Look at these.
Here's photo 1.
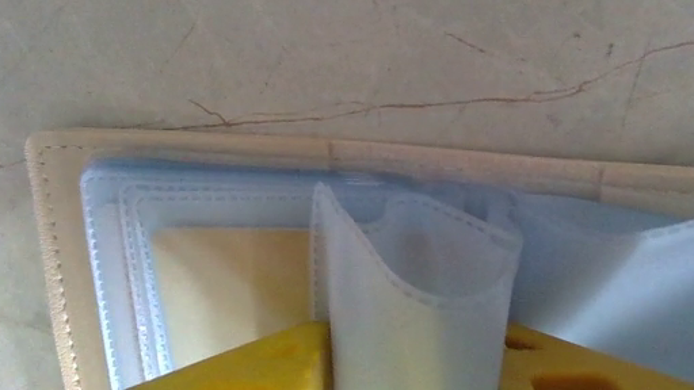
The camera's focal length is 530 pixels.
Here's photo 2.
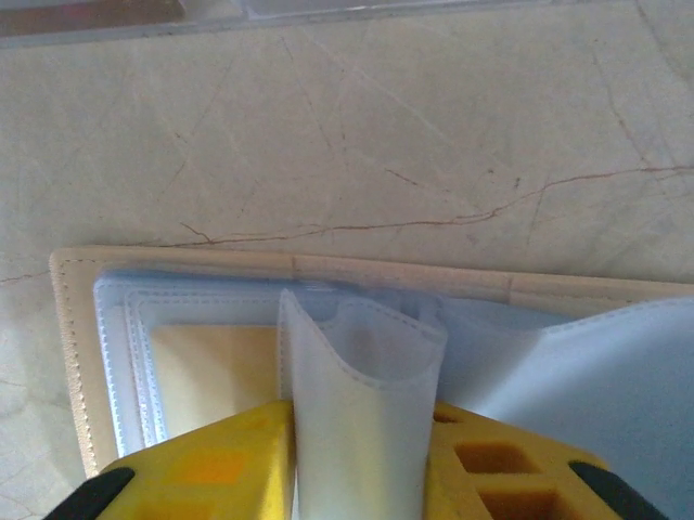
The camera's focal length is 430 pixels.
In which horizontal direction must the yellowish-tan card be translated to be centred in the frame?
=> Right.
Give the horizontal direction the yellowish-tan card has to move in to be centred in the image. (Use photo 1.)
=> Right.
